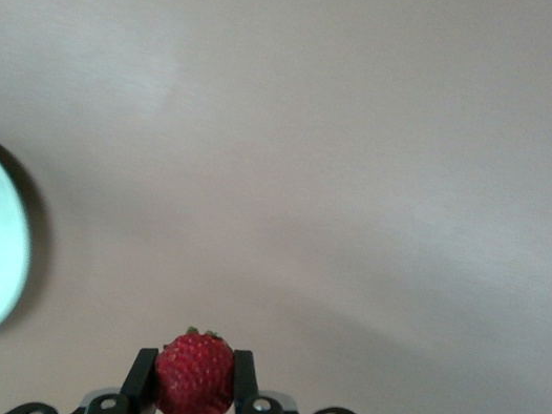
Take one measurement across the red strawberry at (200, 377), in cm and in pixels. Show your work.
Actual size ≈ 2.7 cm
Edge pixels: (156, 377), (232, 377)
Size in pixels = 232 - 156 = 76 px
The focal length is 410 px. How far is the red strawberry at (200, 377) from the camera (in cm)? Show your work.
Distance from the camera = focal length · actual size / size in pixels = 410 · 2.7 / 76 = 14.6 cm
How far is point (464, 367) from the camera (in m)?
0.33
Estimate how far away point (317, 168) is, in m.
0.32
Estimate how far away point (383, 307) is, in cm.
33.0
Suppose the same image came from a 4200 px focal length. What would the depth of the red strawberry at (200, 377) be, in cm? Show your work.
Distance from the camera = focal length · actual size / size in pixels = 4200 · 2.7 / 76 = 149.2 cm
